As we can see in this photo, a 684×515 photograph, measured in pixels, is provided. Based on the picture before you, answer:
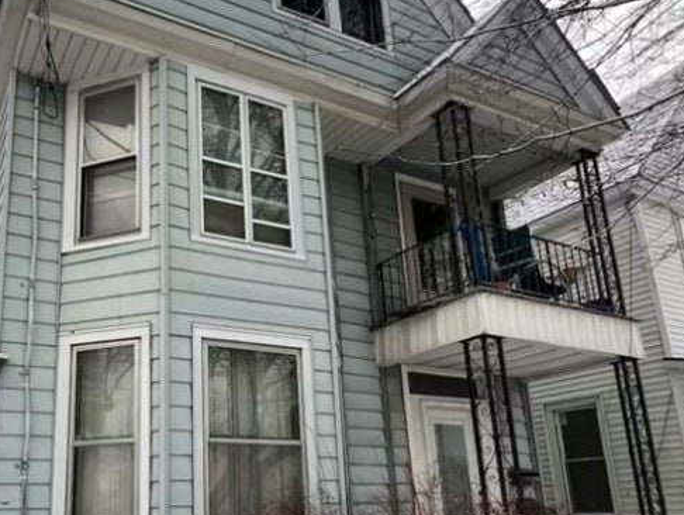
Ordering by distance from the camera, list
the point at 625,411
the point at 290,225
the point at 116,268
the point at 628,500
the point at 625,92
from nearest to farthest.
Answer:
the point at 625,92
the point at 116,268
the point at 290,225
the point at 625,411
the point at 628,500

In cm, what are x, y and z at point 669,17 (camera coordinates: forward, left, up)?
(444, -185, 137)

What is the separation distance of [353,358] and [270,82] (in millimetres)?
3197

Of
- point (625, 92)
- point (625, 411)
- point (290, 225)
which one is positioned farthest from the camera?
point (625, 411)

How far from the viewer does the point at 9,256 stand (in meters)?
5.34

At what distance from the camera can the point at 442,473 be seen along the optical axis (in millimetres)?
7676

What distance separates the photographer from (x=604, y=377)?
38.1 ft

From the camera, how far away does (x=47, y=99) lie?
6177 mm

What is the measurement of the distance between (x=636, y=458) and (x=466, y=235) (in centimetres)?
344

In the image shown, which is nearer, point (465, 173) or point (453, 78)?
point (453, 78)

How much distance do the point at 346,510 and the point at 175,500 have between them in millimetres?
1637

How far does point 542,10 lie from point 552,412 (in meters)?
9.14

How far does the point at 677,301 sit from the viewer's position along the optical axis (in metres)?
12.2

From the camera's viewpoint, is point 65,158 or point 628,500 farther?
point 628,500

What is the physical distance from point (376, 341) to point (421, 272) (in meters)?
1.46

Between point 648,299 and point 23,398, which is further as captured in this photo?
point 648,299

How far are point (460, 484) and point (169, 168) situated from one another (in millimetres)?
5142

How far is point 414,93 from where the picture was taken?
310 inches

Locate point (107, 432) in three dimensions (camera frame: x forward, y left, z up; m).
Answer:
(5.09, 2.09, -1.56)

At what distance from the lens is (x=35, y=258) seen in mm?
5460

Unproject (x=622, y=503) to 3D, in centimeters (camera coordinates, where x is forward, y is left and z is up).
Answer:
(1086, -444, -408)

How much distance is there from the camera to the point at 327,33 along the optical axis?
7.90 meters

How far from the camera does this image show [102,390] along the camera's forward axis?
523 centimetres
